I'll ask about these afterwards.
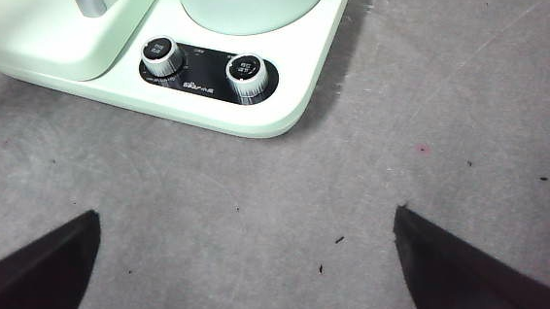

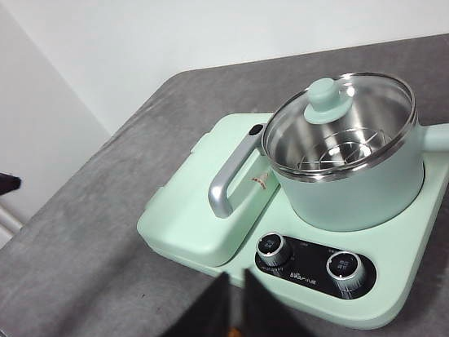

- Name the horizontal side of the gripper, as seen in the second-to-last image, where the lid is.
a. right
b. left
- b.
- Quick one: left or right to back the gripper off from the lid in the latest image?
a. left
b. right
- a.
